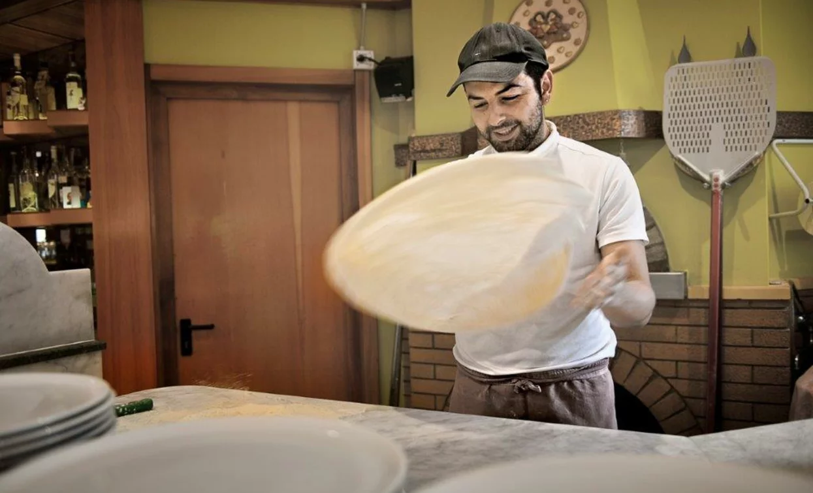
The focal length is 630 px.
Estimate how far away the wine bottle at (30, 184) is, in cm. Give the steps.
Edge pixels: (26, 149), (29, 212)
Physical size ≈ 33.3 cm
Apparent size = √((29 - 26)² + (212 - 149)²) = 63 px
Distance = focal length · physical size / apparent size = 630 · 33.3 / 63 = 333.0 cm
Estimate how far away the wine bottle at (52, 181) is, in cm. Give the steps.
Edge pixels: (52, 145), (53, 209)
Physical size ≈ 33.5 cm
Apparent size = √((53 - 52)² + (209 - 145)²) = 64 px
Distance = focal length · physical size / apparent size = 630 · 33.5 / 64 = 329.8 cm
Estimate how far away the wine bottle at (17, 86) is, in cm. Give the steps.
Edge pixels: (17, 53), (17, 120)
Physical size ≈ 34.9 cm
Apparent size = 120 - 53 = 67 px
Distance = focal length · physical size / apparent size = 630 · 34.9 / 67 = 328.2 cm
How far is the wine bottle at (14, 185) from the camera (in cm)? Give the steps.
Edge pixels: (12, 151), (14, 211)
Physical size ≈ 33.3 cm
Apparent size = √((14 - 12)² + (211 - 151)²) = 60 px
Distance = focal length · physical size / apparent size = 630 · 33.3 / 60 = 349.6 cm
